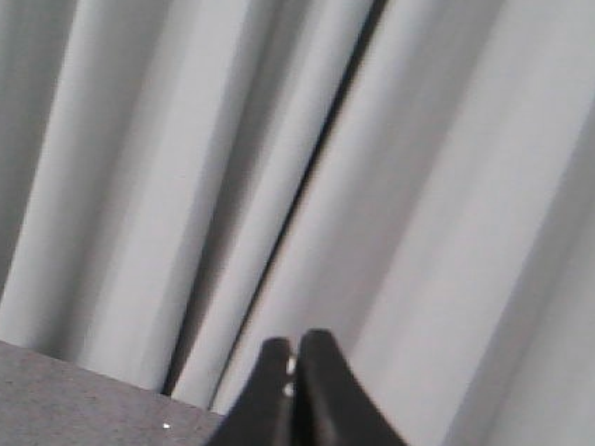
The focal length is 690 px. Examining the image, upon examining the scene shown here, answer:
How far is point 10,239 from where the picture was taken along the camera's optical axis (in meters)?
0.74

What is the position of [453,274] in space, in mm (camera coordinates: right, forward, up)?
(156, 692, -51)

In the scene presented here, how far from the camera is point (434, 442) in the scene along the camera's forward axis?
2.364ft

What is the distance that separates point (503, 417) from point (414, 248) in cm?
21.3

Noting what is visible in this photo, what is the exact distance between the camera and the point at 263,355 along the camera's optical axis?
10.5 cm

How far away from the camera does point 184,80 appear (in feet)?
2.13

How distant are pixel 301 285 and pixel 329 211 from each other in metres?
0.08

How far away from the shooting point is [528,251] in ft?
2.17

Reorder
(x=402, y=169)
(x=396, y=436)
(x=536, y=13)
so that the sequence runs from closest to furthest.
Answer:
(x=396, y=436) < (x=536, y=13) < (x=402, y=169)

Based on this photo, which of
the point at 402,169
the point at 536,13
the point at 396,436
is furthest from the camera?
the point at 402,169

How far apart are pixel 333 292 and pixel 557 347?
9.42 inches

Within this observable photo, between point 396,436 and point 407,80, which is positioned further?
point 407,80

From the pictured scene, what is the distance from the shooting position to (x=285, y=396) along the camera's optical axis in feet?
0.30

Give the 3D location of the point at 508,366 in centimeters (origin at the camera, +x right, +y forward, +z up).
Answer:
(21.9, 72.8, -14.9)

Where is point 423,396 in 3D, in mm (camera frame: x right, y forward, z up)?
(129, 719, -177)

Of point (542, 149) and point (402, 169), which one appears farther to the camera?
point (402, 169)

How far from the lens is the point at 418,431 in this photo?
2.379 ft

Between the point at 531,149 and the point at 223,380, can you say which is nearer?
the point at 531,149

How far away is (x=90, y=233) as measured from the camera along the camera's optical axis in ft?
2.37

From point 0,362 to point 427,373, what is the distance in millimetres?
424

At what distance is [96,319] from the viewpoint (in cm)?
73.3

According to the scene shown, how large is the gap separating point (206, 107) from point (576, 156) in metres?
0.35

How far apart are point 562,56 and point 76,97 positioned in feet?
1.49
